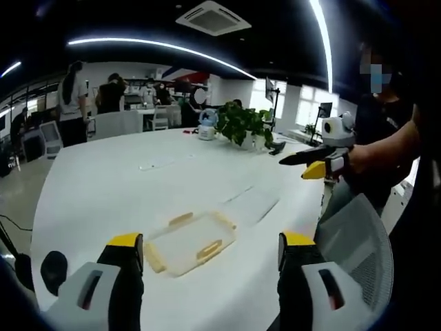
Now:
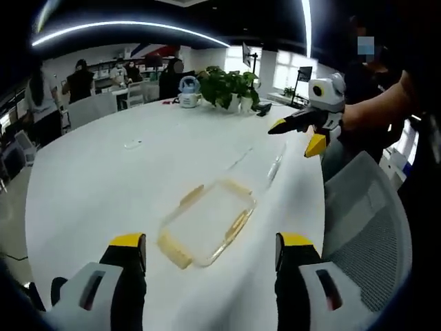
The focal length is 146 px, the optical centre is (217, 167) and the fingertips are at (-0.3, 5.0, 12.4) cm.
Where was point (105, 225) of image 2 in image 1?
[104, 226]
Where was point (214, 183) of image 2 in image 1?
[204, 214]
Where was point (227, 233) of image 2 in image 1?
[198, 254]
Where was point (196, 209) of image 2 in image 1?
[181, 232]
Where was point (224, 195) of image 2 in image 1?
[210, 226]
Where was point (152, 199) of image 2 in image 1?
[149, 216]
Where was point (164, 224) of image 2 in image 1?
[152, 237]
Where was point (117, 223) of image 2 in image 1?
[116, 226]
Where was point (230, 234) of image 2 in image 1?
[201, 256]
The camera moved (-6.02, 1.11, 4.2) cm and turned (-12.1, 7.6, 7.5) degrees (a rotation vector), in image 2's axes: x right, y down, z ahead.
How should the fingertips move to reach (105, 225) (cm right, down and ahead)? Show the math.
Match in image 1: (104, 226)
Lens distortion: too large to triangulate
Depth ≈ 19.1 cm
Right of the camera ≈ -20.3 cm
Down from the camera ≈ 10.6 cm
Offset = (right, down, depth) - fingertips = (-20.3, 10.6, 19.1) - (-0.3, 5.0, 12.4) = (-20.0, 5.6, 6.7) cm
Between the fingers? no
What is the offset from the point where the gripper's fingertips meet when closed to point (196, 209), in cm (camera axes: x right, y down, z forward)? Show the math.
Match in image 1: (181, 232)
Lens distortion: small
Without the rotation = (181, 232) rotated by (12.1, -7.6, -7.5) degrees = (170, 205)
Shift in x = 170 - 196 = -26 px
Pixels from centre = 170 - 217 = -47 px
Depth = (focal length × move right - pixels from centre × move ahead) / shift = (146 × (-6.02) - (-47) × 4.2) / (-26) = (-878.92 - (-197.4)) / (-26) = -681.52 / (-26) = 26.2 cm
Right of the camera ≈ -3.9 cm
Down from the camera ≈ 7.9 cm
Offset = (right, down, depth) - fingertips = (-3.9, 7.9, 26.2) - (-0.3, 5.0, 12.4) = (-3.6, 2.9, 13.8) cm
Between the fingers? no
